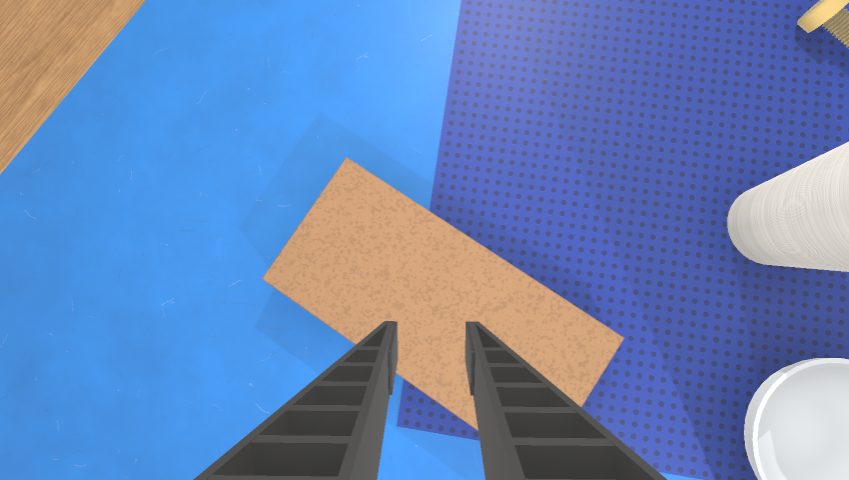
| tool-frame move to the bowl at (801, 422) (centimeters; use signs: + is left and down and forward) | (-25.9, 11.0, 10.3) |
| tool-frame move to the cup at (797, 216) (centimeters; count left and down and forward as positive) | (-21.2, -3.9, 8.3) |
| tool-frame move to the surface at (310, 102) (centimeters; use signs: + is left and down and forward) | (9.9, -11.5, 19.3) |
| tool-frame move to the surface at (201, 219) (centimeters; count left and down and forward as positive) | (18.4, -2.3, 16.5) |
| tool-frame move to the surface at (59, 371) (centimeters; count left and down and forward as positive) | (29.0, 9.2, 13.1) |
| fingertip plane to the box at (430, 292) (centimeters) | 11.4 |
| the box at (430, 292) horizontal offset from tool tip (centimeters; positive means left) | 0.1 |
